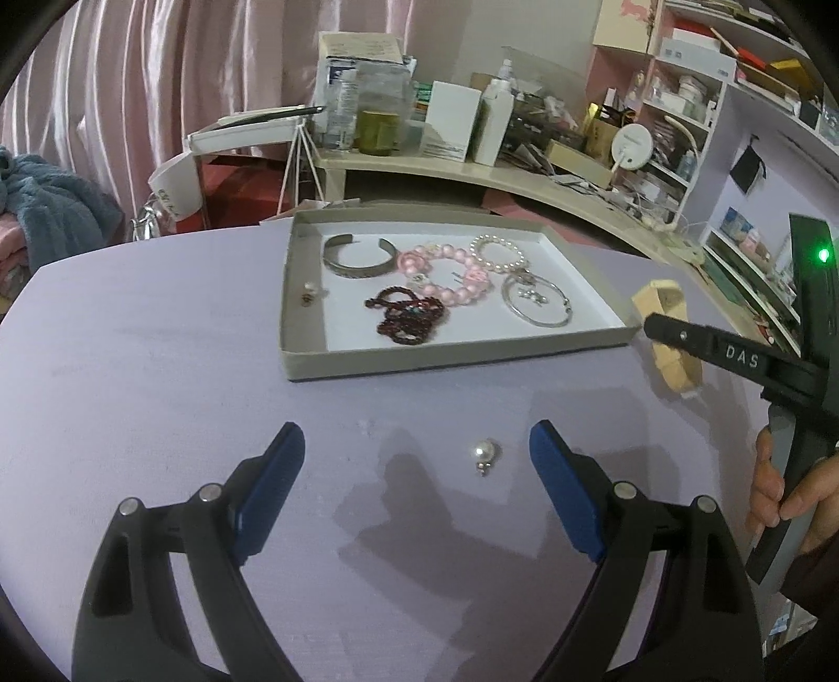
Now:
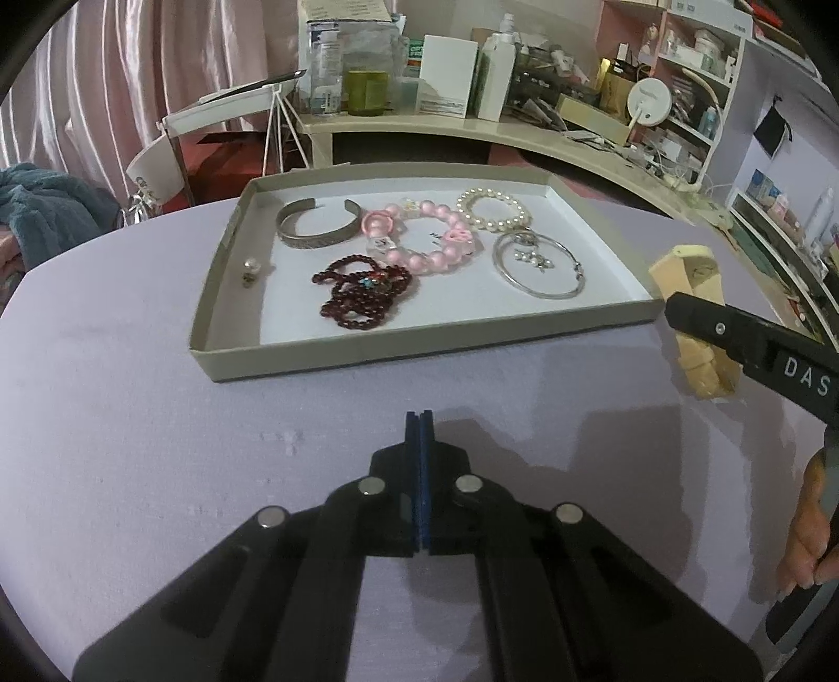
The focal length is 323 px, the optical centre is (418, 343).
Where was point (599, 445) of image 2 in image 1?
[590, 432]
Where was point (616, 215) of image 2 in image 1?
[598, 258]
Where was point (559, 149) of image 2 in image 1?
[547, 194]
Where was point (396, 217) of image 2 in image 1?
[423, 257]
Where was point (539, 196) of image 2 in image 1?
[535, 243]
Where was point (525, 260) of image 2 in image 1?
[526, 297]
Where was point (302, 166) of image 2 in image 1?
[318, 197]
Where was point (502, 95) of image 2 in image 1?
[499, 141]
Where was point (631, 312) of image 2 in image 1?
[610, 336]
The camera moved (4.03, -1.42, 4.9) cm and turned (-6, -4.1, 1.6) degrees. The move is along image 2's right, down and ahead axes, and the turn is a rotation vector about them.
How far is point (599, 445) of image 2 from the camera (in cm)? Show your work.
Same point in image 1: (590, 432)
Lens distortion: too large to triangulate
Estimated depth ≈ 13.8 cm
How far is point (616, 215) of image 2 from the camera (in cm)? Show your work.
Same point in image 1: (598, 258)
Lens distortion: too large to triangulate
Estimated depth ≈ 31.6 cm
